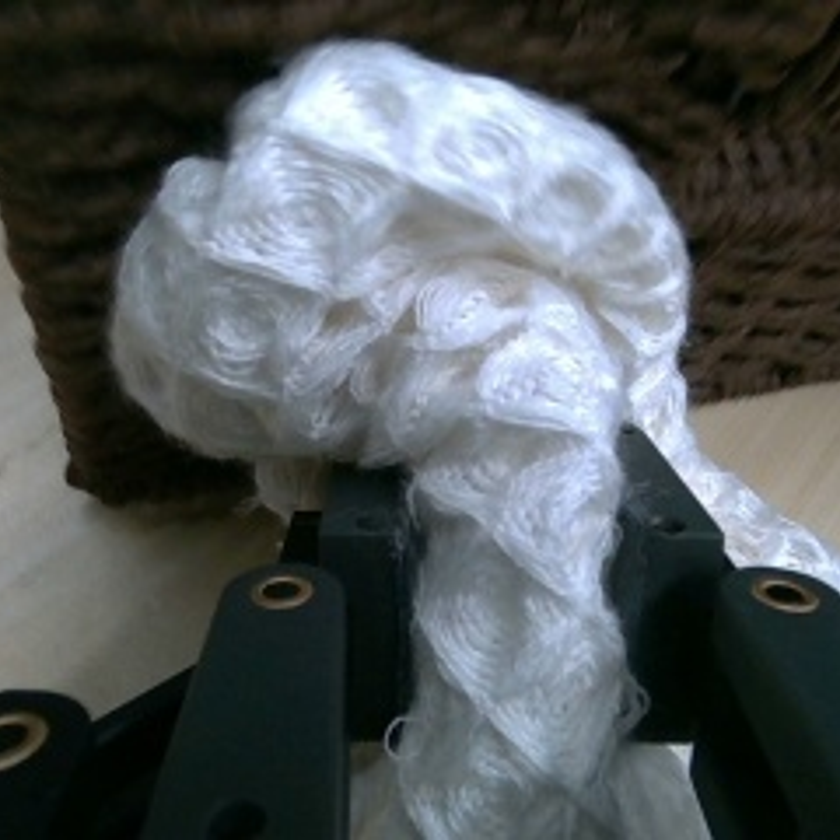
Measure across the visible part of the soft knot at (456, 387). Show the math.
True span ≈ 6.0 cm
Endpoints: (260, 90), (621, 636)
Span in the image = sqrt((621 - 260)^2 + (636 - 90)^2) = 655 px
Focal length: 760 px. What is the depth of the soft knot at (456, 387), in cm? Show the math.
Depth = focal length * true span / span in the image = 760 * 6.0 / 655 = 7.0 cm
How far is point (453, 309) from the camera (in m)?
0.073
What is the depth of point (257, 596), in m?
0.069
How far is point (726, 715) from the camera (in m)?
0.070
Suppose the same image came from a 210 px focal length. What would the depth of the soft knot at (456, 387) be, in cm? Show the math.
Depth = focal length * true span / span in the image = 210 * 6.0 / 655 = 1.9 cm
